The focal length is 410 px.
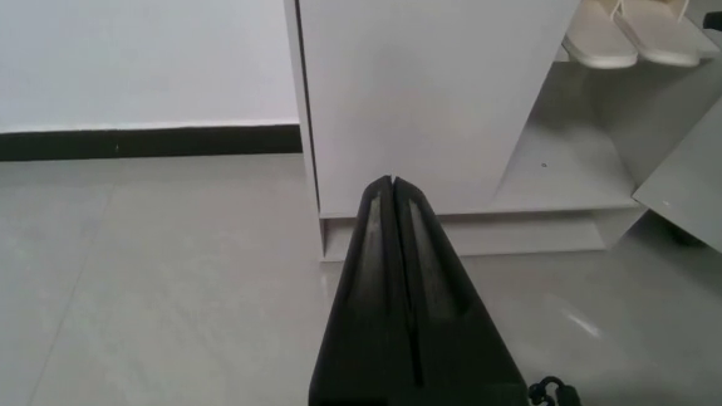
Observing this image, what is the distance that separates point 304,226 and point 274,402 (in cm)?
25.3

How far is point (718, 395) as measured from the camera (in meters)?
0.523

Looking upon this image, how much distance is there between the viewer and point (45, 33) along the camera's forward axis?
53.5 cm

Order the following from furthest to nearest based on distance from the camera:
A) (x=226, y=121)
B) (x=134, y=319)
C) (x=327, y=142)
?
(x=226, y=121), (x=134, y=319), (x=327, y=142)

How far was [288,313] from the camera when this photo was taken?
56.2 centimetres

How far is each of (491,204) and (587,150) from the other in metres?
0.176

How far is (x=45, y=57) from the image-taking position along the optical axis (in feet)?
1.829

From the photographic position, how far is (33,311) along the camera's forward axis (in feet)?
1.806

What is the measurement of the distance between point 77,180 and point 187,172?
0.179 m

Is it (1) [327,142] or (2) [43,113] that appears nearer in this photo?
(1) [327,142]

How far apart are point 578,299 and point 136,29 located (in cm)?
72.0

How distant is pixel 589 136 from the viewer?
58.8 centimetres

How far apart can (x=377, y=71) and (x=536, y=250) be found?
42.4 cm

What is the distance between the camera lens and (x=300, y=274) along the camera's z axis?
1.954 ft

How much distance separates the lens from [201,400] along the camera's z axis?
49.6cm

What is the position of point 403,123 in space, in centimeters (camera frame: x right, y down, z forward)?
(3.9, -7.6, 39.6)

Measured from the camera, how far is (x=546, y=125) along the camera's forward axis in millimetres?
599

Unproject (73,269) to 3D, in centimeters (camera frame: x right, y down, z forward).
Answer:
(-42.1, 9.7, 58.5)

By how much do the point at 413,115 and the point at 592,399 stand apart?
1.406 feet

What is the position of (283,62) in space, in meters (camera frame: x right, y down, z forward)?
(-0.114, -0.202, 0.589)

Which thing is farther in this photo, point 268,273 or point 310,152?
point 268,273

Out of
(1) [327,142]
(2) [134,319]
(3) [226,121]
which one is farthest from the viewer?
(3) [226,121]
